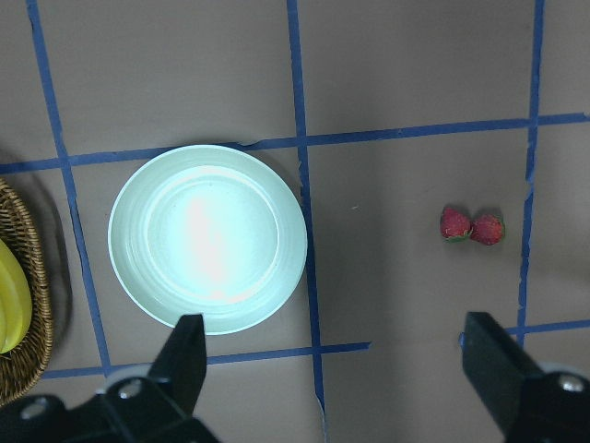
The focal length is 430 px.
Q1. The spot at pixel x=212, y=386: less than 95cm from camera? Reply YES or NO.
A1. YES.

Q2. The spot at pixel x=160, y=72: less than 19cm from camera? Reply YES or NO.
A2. NO.

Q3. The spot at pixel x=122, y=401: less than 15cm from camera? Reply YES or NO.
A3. YES.

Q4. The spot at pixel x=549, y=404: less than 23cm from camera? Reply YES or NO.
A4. YES.

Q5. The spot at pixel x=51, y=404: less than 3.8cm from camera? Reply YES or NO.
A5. NO.

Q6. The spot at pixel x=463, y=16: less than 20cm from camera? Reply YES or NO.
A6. NO.

